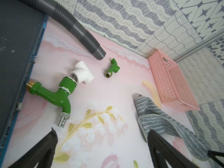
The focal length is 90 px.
The white tee at pixel [82, 73] lies ahead of the gripper tips, along the gripper axis, by 18.5 cm.
Relative to the jaws, the side-to-side position of the white tee at pixel [82, 73] is 5.7 cm left.
The side offset from the fingertips to the dishcloth at pixel [158, 119] works out to 20.5 cm right.
Along the gripper's pointing direction, the dishcloth at pixel [158, 119] lies ahead of the fingertips by 18.6 cm.
